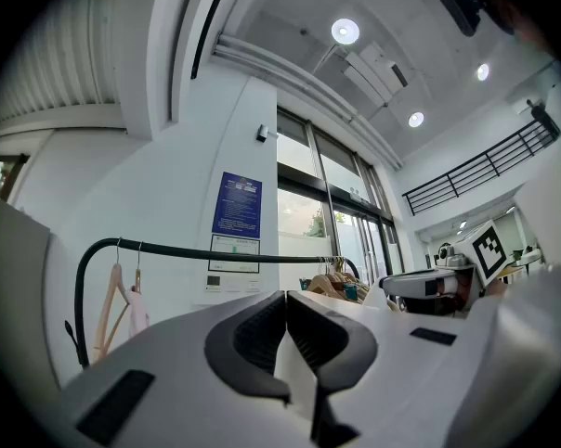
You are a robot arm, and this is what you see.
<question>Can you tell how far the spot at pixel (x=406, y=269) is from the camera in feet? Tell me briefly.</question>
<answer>I'd say 9.0 ft.</answer>
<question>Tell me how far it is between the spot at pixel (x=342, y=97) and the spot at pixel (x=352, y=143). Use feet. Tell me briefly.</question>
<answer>4.2 ft</answer>
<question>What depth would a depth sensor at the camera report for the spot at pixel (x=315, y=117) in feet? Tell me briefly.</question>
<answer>Somewhere near 8.9 ft.</answer>
